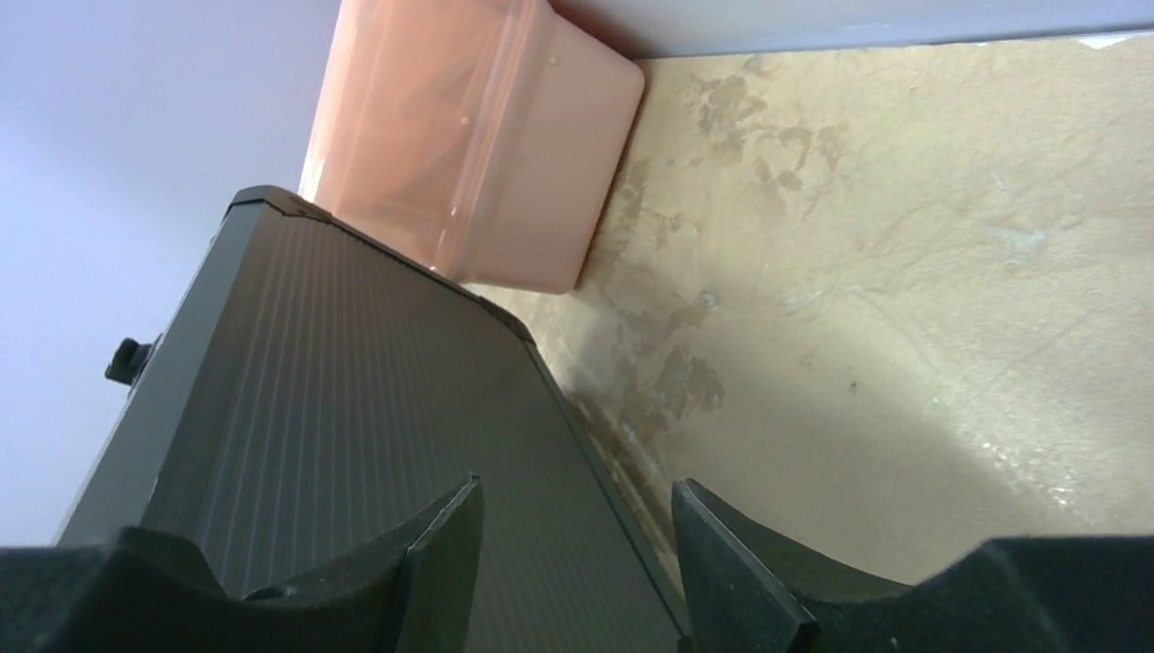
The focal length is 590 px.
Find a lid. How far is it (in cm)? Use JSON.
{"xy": [422, 57], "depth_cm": 37.2}
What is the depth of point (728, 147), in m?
0.350
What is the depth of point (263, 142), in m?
0.728
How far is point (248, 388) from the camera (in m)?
0.194
